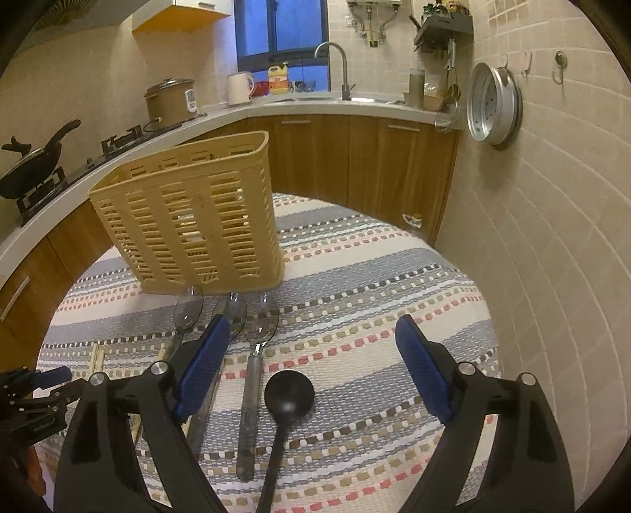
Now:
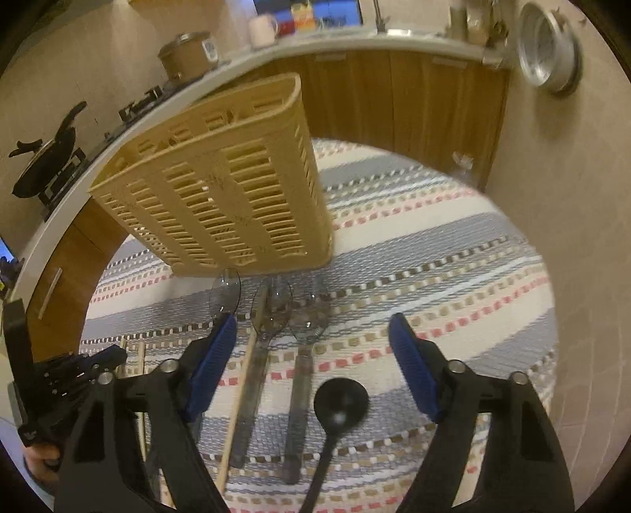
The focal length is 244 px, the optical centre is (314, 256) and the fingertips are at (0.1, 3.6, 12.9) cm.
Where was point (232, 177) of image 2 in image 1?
[212, 199]
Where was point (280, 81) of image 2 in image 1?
[252, 134]
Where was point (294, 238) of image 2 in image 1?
[251, 259]
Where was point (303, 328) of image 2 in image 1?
[256, 335]
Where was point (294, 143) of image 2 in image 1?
[259, 179]
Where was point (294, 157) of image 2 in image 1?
[258, 190]
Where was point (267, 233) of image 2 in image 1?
[231, 251]
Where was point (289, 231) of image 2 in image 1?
[248, 252]
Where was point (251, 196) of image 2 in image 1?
[223, 216]
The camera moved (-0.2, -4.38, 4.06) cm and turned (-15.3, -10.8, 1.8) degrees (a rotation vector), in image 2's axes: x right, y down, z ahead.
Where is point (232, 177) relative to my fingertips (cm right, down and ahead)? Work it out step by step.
Match in image 1: (212, 199)
Lens distortion: small
Corrected for the turn = (212, 199) rotated by (15.3, 10.8, -1.8) degrees = (253, 133)
Disparity in y = 133 - 177 = -44 px
Pixels from centre = 133 - 256 = -123 px
Depth = (focal length · move down - pixels from centre · move ahead) / disparity = (244 · (-4.38) - (-123) · 4.06) / (-44) = (-1068.72 - (-499.38)) / (-44) = -569.34 / (-44) = 12.9 cm
Right of the camera ≈ -4.7 cm
Down from the camera ≈ -4.5 cm
From the fingertips = (right, down, depth) - fingertips = (-4.7, -4.5, 12.9) - (0.1, 3.6, 12.9) = (-4.8, -8.1, 0.0) cm
If I closed now, would that point be between the fingertips? no
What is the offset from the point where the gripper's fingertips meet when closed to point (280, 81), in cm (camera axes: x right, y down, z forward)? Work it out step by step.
Match in image 1: (252, 134)
Lens distortion: too large to triangulate
Estimated depth ≈ 13.9 cm
Right of the camera ≈ -2.4 cm
Down from the camera ≈ -12.4 cm
From the fingertips = (right, down, depth) - fingertips = (-2.4, -12.4, 13.9) - (0.1, 3.6, 12.9) = (-2.5, -16.0, 1.0) cm
If I closed now, would that point be between the fingertips? no
